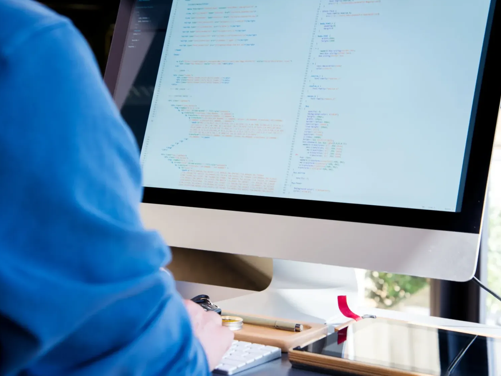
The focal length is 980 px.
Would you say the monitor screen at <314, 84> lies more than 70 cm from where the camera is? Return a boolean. true
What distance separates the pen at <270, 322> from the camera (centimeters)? around 133.3 cm
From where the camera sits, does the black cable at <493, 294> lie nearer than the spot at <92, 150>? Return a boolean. false
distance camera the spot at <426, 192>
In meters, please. around 1.277 m
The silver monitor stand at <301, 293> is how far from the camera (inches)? around 58.4 in
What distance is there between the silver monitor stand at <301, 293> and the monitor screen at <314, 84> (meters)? around 0.328 m
